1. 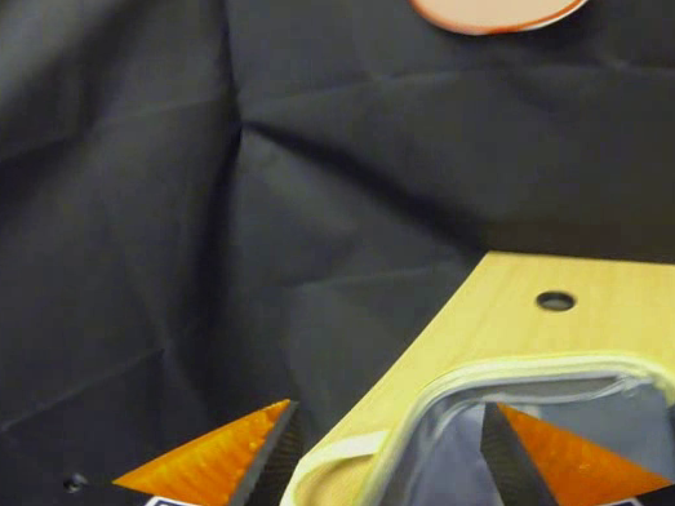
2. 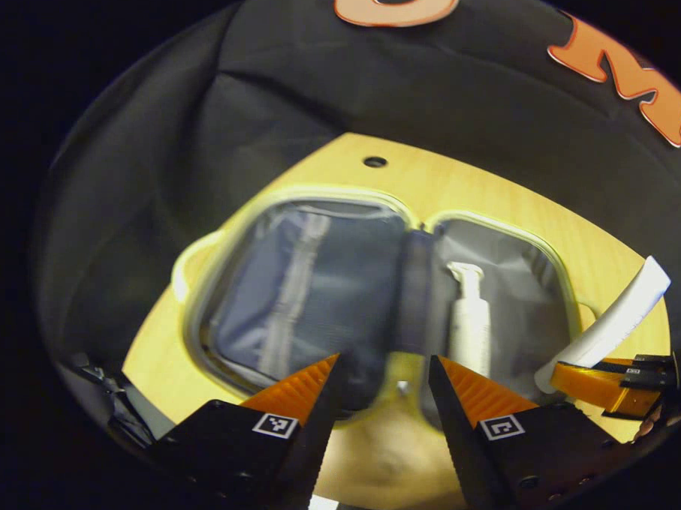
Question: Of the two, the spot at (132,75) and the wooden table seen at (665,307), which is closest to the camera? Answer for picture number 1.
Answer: The closer one is the wooden table seen at (665,307).

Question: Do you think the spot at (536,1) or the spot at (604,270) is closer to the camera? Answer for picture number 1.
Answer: Pretty sure it's the spot at (536,1).

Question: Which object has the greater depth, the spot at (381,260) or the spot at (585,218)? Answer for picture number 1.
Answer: The spot at (381,260) is the more distant one.

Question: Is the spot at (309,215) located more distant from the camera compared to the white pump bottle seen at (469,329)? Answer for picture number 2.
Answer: Yes

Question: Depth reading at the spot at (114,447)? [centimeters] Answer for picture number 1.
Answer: Roughly 67.1 cm.

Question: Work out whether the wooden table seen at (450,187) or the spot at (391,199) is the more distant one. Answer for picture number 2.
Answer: My answer is the wooden table seen at (450,187).

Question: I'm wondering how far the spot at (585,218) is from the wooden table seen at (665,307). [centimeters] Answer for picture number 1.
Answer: Somewhere around 18.6 cm.

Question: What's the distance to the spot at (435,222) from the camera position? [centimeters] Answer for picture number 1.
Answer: Its depth is about 64.0 cm.

